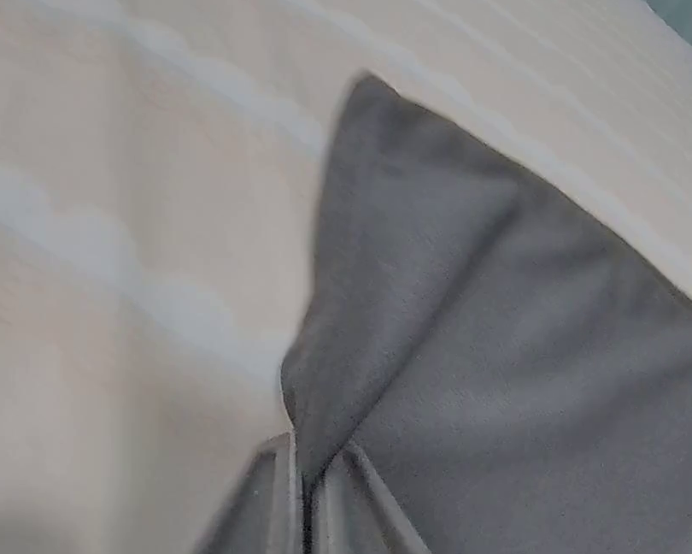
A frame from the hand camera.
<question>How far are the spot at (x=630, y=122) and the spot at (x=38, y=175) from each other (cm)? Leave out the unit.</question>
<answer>38.3</answer>
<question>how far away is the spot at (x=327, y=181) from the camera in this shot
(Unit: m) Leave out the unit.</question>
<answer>0.141</answer>
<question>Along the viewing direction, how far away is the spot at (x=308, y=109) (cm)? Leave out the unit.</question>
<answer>15.4</answer>
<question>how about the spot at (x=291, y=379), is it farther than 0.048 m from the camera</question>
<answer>yes</answer>
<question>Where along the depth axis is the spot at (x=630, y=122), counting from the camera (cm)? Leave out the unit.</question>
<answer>30.6</answer>
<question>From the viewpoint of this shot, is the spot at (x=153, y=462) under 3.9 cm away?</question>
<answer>no</answer>
